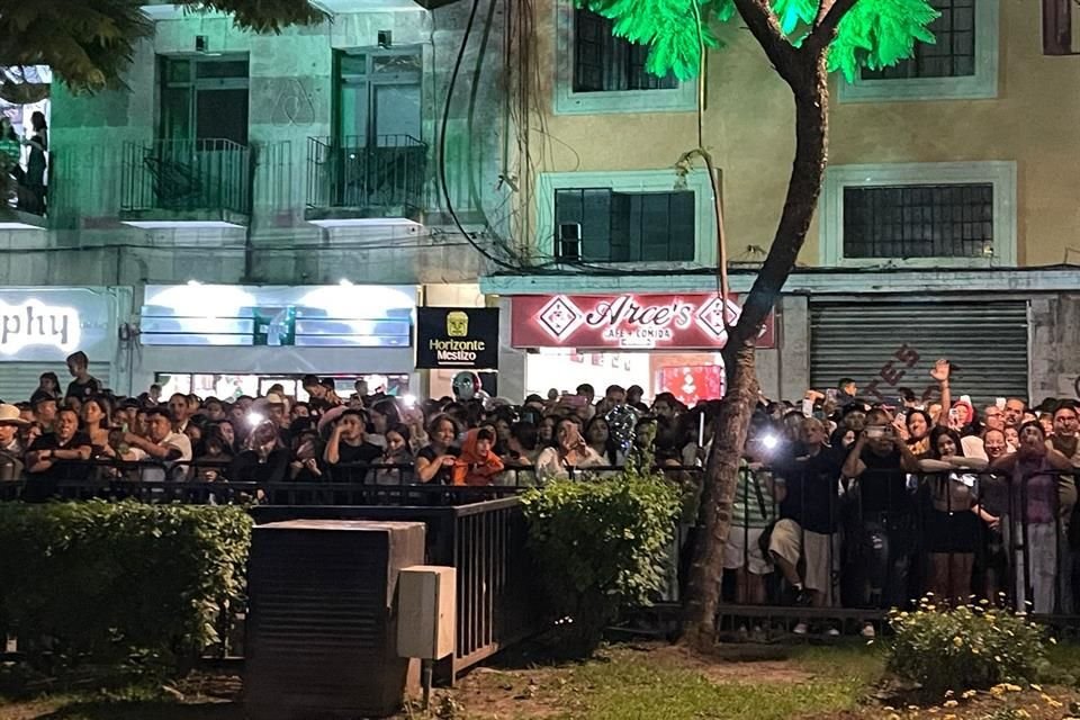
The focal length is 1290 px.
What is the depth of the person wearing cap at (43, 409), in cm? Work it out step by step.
Edge pixels: (44, 391), (44, 433)
Real size ~ 37.7 cm
Size in pixels = 433 - 391 = 42 px
Distance = focal length * real size / size in pixels = 1290 * 37.7 / 42 = 1157.9 cm
